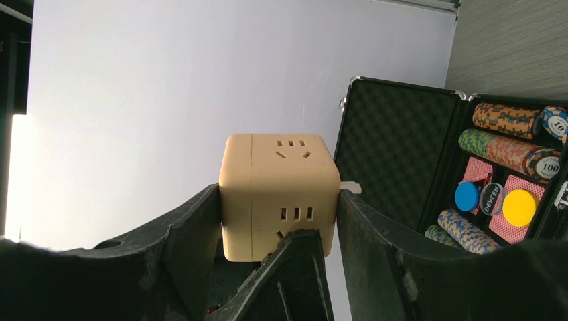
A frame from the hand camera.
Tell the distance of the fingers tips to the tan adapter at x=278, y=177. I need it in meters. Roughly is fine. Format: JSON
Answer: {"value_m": 0.02}
